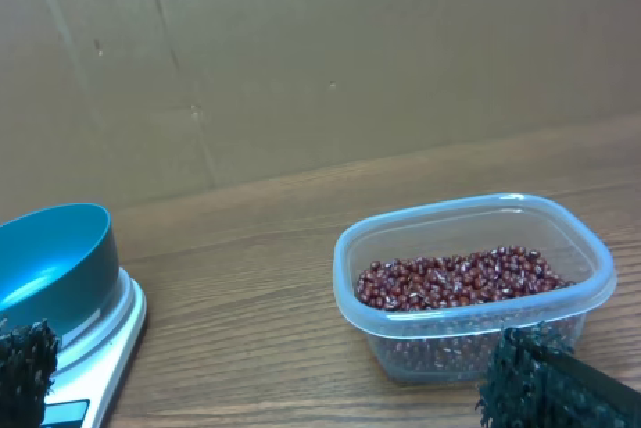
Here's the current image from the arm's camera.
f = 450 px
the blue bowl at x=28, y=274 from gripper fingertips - 16.5 inches
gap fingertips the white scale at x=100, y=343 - 12.3 inches
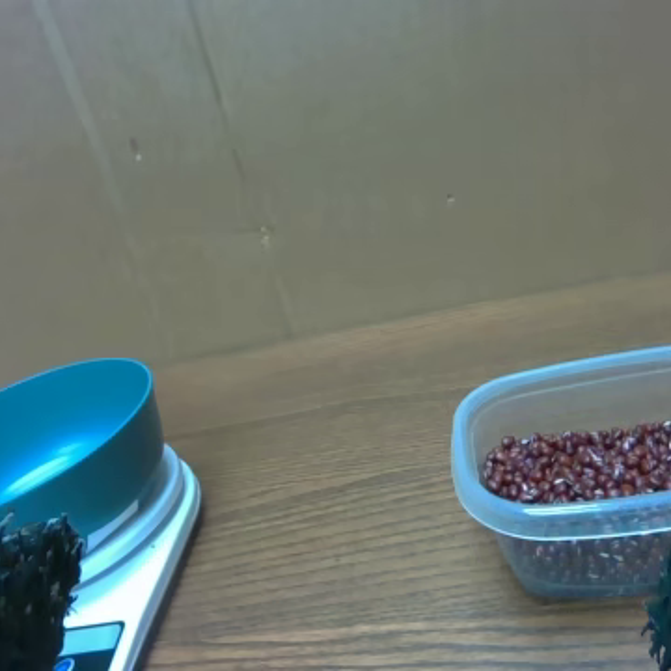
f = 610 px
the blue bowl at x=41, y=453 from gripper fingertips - 16.5 inches
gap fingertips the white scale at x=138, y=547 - 12.3 inches
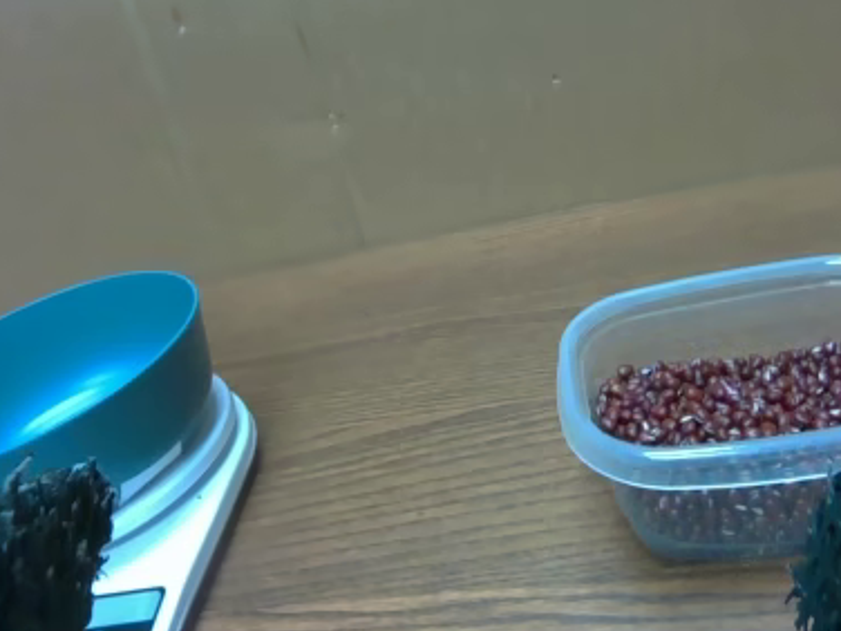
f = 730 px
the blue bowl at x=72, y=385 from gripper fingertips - 16.4 inches
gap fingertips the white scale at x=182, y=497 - 12.3 inches
